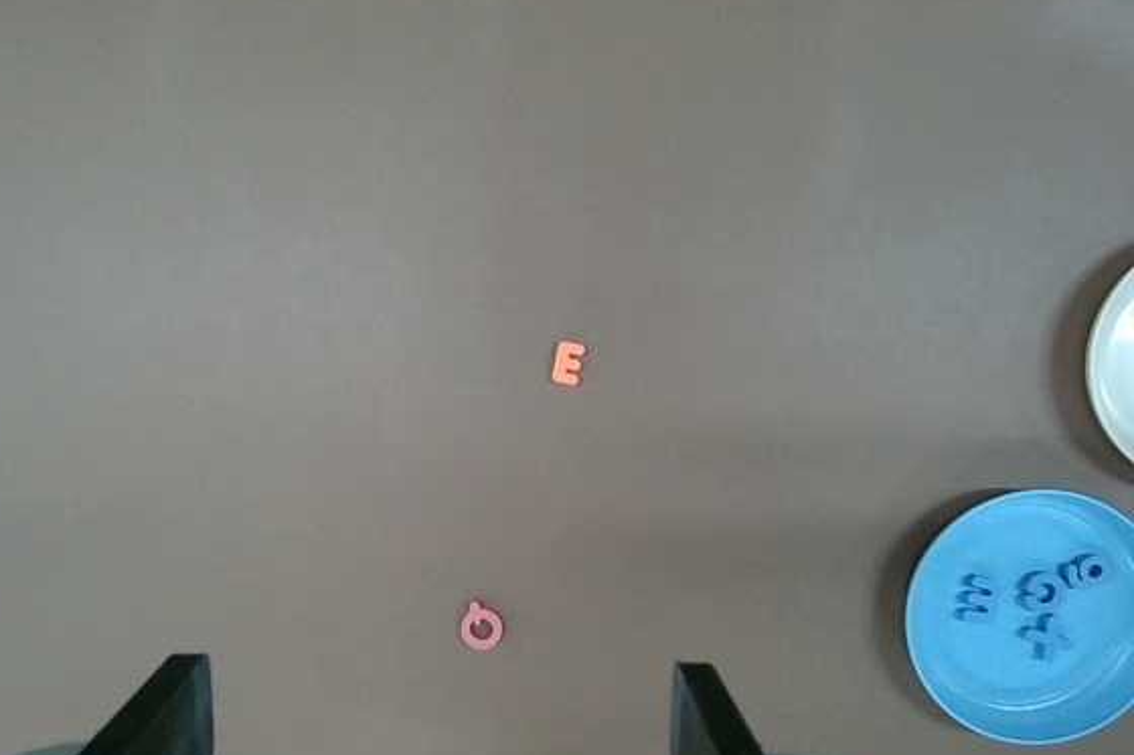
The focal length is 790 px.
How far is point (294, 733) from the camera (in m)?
0.639
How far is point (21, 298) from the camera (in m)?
0.623
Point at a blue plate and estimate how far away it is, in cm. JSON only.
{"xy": [1019, 616], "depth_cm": 60.9}
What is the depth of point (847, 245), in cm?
60.1
